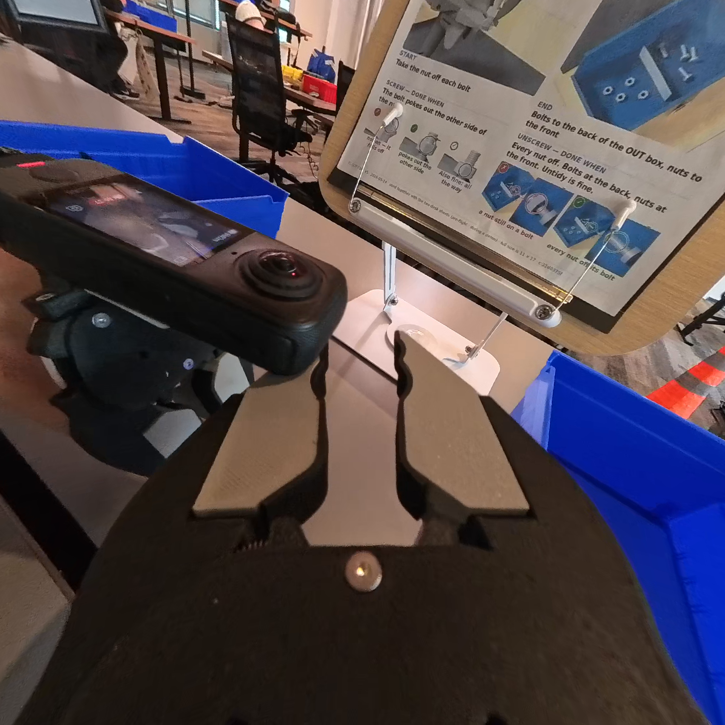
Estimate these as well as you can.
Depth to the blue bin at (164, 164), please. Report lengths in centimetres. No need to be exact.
I'd estimate 45 cm.
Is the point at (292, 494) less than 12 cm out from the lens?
yes
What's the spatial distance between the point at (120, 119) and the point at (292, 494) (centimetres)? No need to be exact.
Estimated: 107 cm.
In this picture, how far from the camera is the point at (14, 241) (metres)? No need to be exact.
Close to 0.09 m.
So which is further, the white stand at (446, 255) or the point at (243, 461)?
The farther one is the white stand at (446, 255).
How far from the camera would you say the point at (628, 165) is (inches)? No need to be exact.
The point at (628, 165) sits about 9 in away.
